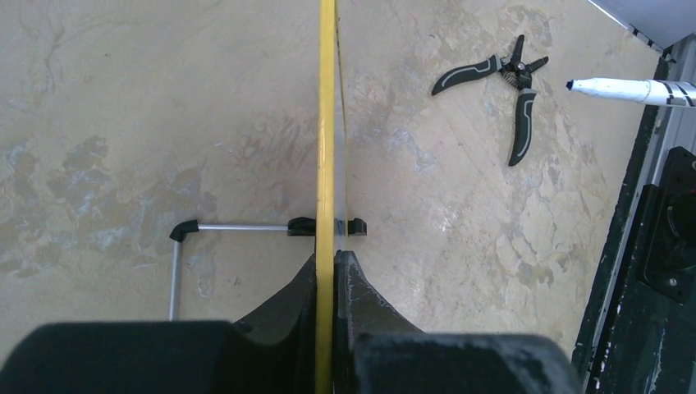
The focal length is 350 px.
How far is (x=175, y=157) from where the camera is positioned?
31.7cm

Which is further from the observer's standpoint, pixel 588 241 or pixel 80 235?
pixel 588 241

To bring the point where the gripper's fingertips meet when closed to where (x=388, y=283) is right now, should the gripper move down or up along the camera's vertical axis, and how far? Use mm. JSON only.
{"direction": "down", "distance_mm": 57}

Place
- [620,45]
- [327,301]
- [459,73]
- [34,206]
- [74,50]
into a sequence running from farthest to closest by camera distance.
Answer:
[620,45] > [459,73] > [74,50] > [34,206] > [327,301]

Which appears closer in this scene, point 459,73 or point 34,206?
point 34,206

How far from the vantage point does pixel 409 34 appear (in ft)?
1.329

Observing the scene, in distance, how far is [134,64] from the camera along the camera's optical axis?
32.4 cm

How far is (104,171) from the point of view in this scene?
0.986 feet

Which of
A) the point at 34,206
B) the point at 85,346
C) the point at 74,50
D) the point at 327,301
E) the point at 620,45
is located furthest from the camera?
the point at 620,45

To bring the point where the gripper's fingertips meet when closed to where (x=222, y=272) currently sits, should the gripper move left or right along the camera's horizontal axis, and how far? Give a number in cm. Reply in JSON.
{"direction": "left", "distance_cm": 10.7}

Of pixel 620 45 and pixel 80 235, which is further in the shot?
pixel 620 45

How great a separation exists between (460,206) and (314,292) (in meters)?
0.306

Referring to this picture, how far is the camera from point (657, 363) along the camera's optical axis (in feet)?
1.290

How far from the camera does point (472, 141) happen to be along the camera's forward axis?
0.398 metres

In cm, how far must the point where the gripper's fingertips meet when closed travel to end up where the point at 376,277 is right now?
20.2

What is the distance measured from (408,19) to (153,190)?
329mm

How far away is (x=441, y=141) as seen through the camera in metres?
0.388

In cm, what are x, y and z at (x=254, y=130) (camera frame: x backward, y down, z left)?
(-34.0, -6.7, 9.5)

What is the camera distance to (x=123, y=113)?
313 millimetres

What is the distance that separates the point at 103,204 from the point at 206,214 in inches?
3.28

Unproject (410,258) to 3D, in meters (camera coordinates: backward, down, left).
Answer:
(-0.353, 0.059, -0.057)

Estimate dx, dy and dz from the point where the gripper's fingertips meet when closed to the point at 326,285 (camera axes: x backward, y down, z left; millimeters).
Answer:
(40, 2, 0)

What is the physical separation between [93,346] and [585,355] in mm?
474

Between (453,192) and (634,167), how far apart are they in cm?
27.0

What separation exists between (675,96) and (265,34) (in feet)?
1.107

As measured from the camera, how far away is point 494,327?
36.2cm

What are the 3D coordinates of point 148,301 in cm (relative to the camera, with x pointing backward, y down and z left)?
(-29.0, 8.4, 17.0)
